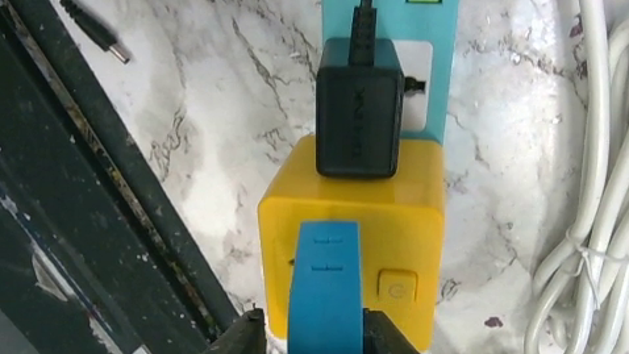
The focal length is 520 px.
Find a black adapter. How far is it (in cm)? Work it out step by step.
Position in the image: (359, 91)
Edges: (357, 178), (361, 60)
Apparent size = sqrt((361 - 357)**2 + (178 - 60)**2) = 118 px
True size ~ 3.6 cm
Distance = focal length * true size / apparent size = 520 * 3.6 / 118 = 15.9 cm
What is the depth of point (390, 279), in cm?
16.6
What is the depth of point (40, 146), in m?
0.271
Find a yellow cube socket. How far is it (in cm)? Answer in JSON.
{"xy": [400, 211], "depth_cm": 15.6}
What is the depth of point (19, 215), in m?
0.294
